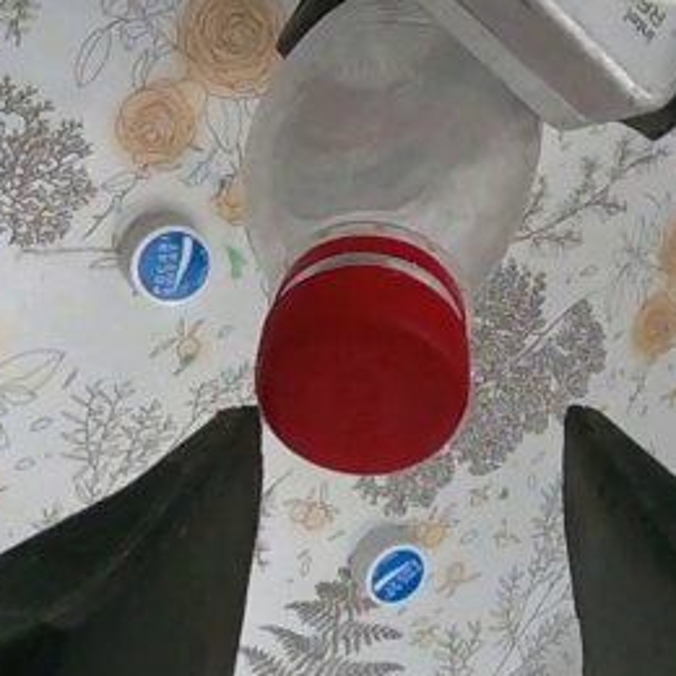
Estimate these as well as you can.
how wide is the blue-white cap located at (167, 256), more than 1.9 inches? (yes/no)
no
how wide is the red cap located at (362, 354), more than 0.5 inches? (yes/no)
yes
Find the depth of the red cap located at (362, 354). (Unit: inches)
6
